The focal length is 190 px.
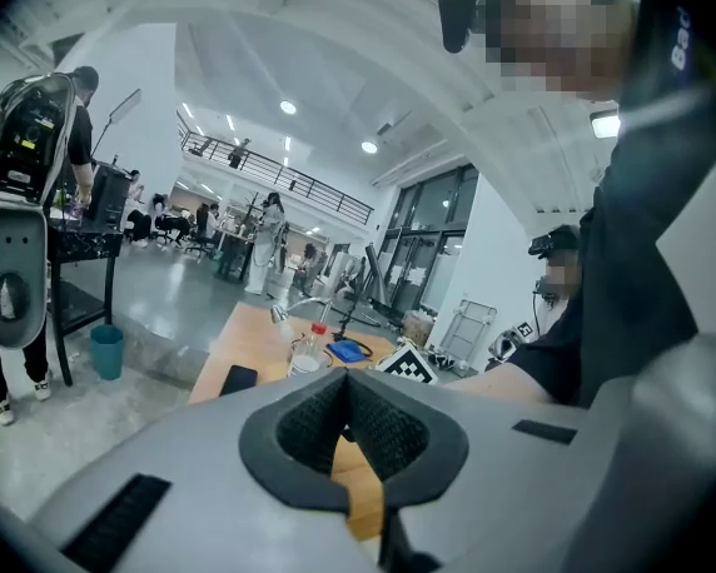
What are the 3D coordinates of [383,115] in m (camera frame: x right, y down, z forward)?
(0.652, -3.933, 3.423)

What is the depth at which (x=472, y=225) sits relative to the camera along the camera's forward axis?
3119mm

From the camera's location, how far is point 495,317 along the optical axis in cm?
241.7

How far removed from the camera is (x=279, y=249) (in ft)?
8.464

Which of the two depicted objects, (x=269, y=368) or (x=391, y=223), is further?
(x=391, y=223)

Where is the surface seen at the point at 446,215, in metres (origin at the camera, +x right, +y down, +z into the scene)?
(2.023, -1.591, 3.952)

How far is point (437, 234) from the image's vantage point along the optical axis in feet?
13.546

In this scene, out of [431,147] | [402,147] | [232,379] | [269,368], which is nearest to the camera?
[232,379]

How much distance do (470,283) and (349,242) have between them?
11.583 feet

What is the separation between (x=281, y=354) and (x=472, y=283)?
3142mm

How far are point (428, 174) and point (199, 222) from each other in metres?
5.615

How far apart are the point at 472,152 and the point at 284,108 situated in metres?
4.888

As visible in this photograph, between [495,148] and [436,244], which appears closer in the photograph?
[495,148]

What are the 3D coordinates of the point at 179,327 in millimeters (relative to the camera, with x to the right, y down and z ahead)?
(-1564, 381, 1259)

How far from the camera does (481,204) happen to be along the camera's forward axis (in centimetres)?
302.4

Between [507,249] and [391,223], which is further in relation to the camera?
[391,223]

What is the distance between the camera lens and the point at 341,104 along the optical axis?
10.954 ft

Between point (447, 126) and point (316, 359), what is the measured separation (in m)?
2.045

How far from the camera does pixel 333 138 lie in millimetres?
4276

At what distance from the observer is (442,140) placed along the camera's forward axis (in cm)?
332.9

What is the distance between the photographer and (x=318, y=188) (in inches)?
193.13

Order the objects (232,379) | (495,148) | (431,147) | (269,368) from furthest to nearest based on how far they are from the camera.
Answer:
(431,147) → (495,148) → (269,368) → (232,379)

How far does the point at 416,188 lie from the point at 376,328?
4088 mm
